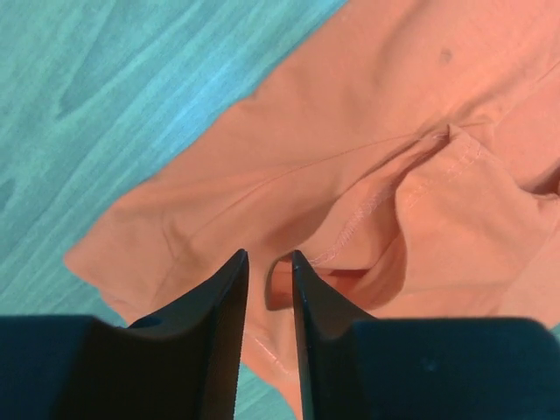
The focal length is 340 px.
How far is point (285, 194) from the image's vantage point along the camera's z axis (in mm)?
199

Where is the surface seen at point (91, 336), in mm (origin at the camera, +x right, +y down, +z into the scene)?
(-21, 13, 37)

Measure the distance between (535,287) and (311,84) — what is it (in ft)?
0.629

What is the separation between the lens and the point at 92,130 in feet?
0.615

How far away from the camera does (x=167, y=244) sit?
204 mm

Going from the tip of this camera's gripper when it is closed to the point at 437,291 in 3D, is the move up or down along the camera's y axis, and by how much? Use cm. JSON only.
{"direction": "down", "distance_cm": 3.1}

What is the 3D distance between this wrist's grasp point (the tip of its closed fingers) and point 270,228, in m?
0.055

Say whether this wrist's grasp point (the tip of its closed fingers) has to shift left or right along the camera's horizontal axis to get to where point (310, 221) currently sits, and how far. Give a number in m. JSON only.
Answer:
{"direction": "right", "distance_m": 0.022}

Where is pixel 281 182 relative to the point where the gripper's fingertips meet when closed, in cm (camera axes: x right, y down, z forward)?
(0.5, -3.5, 4.8)

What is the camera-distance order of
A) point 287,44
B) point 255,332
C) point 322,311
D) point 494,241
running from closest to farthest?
point 322,311 → point 287,44 → point 494,241 → point 255,332

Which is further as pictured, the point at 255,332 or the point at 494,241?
the point at 255,332

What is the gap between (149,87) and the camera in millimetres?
179

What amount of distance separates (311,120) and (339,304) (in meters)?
0.123

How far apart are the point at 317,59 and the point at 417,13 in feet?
0.174

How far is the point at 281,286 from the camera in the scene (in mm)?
212

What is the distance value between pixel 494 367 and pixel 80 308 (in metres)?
0.257

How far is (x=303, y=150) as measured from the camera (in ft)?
0.627

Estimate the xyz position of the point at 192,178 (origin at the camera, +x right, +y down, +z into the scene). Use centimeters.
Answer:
(-5.2, -2.1, 19.6)

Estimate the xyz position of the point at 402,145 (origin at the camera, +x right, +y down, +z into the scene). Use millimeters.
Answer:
(67, -39, 190)

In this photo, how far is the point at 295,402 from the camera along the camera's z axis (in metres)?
0.255

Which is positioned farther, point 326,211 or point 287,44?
point 326,211

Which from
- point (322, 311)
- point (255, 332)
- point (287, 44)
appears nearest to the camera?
point (322, 311)

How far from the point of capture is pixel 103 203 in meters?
0.203

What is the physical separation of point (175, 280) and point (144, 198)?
54mm

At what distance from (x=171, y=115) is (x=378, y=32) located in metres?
0.115

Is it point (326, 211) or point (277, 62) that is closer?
point (277, 62)

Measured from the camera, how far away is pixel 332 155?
0.630 feet
